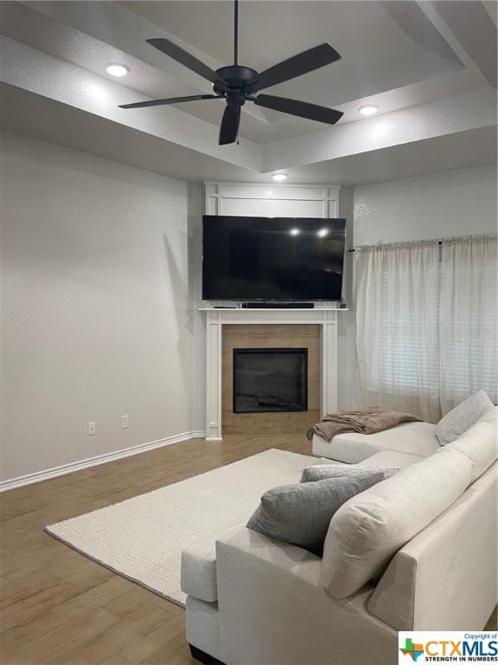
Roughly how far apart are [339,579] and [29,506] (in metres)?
2.78

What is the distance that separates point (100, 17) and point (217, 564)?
312 cm

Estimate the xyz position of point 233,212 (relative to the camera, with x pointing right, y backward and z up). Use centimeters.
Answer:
(-17, -536, 127)

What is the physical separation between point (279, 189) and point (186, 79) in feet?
6.40

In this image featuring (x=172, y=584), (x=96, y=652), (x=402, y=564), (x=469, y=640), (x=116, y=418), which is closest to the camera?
(x=402, y=564)

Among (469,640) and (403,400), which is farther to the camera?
(403,400)

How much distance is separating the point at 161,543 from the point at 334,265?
3.41 meters

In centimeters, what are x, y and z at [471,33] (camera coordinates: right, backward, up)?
(130, -295, 174)

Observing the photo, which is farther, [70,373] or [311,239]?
[311,239]

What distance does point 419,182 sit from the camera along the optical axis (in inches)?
200

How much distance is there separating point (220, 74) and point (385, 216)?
3.21 meters

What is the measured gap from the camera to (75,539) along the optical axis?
120 inches

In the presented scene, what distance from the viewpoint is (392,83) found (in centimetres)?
382

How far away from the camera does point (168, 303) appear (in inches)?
205

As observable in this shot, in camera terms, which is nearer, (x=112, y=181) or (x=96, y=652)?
(x=96, y=652)

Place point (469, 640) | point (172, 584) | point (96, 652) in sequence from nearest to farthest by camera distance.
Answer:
point (469, 640)
point (96, 652)
point (172, 584)

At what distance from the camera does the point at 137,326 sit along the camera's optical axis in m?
4.90

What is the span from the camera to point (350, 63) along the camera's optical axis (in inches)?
153

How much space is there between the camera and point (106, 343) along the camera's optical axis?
15.2 feet

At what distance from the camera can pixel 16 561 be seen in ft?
9.22

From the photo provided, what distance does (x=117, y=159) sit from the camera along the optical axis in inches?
180

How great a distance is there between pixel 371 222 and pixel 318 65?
3.21 m

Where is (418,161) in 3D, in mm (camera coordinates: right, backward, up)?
(1541, -4590, 1548)
